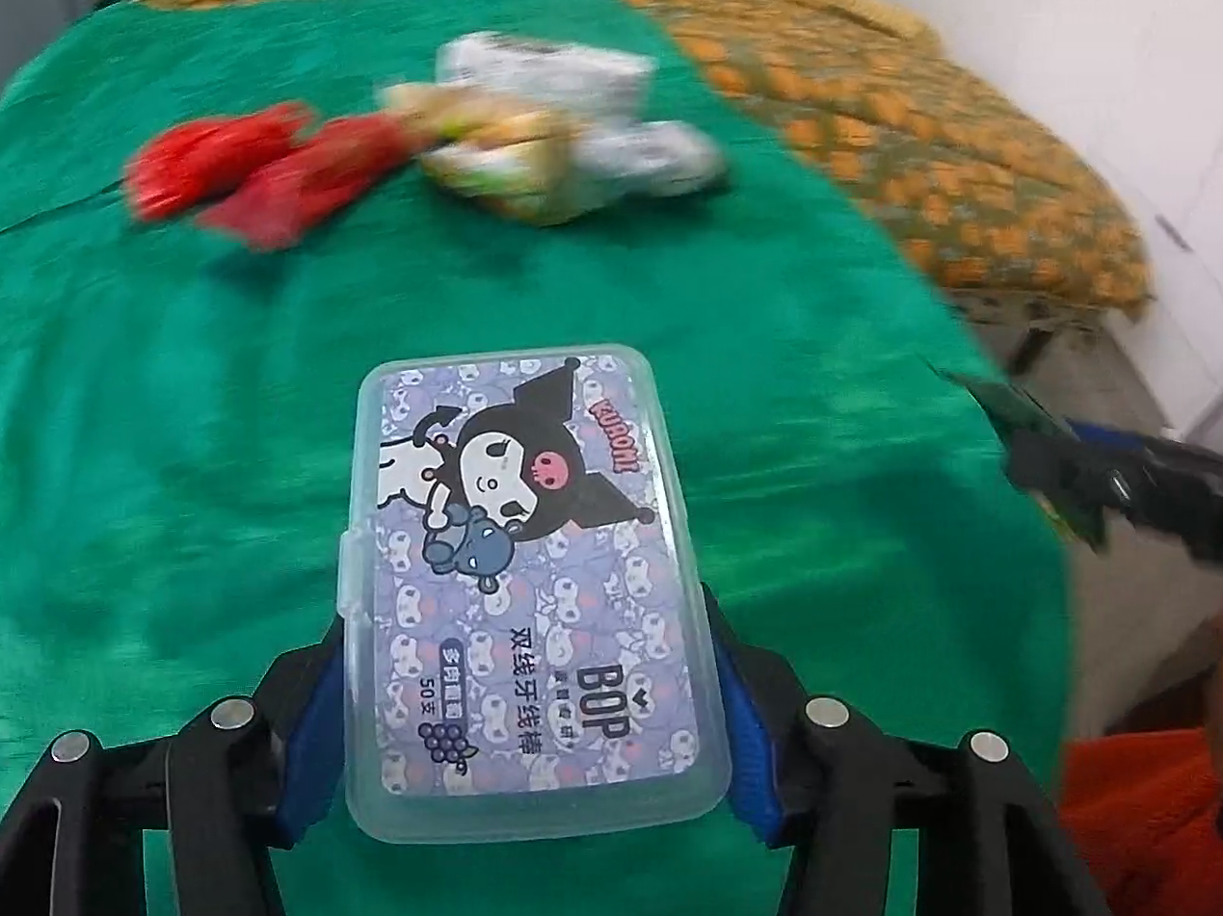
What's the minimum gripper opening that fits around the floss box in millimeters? 60
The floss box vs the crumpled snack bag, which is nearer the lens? floss box
